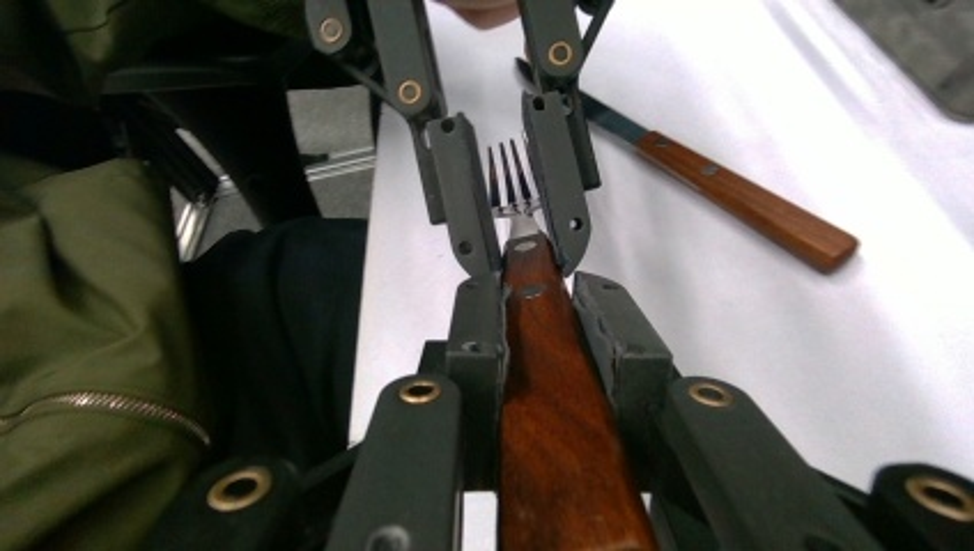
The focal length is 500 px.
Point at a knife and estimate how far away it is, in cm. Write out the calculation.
Pixel: (736, 193)
Endpoints: (595, 122), (847, 259)
Apparent span = sqrt((847 - 595)**2 + (259 - 122)**2) = 287 px
Real span ~ 12.5 cm
Distance = focal length * real span / apparent span = 500 * 12.5 / 287 = 21.8 cm
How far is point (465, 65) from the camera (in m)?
0.313
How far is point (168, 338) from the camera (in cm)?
23.9
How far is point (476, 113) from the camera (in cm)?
28.3
